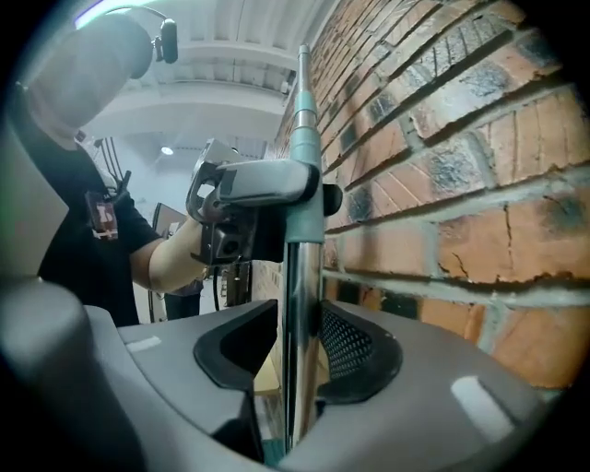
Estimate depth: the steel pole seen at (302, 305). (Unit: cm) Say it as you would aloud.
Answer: Ten centimetres
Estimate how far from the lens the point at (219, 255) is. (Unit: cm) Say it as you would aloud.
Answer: Fourteen centimetres
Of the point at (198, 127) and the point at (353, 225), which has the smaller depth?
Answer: The point at (353, 225)
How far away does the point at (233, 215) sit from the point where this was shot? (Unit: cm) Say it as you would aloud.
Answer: Fifteen centimetres
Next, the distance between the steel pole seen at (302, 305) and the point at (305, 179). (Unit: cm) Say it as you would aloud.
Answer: Eight centimetres
